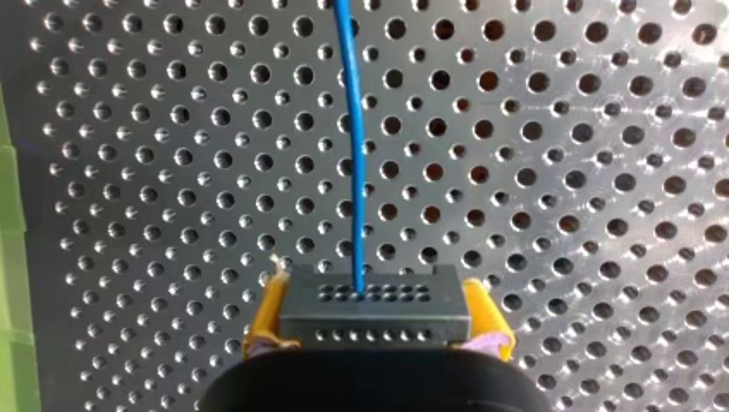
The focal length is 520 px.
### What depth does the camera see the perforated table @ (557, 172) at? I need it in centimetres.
22.6 centimetres.

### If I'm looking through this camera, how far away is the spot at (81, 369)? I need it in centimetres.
29.8 centimetres.

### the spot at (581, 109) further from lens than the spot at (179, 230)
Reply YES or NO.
NO.

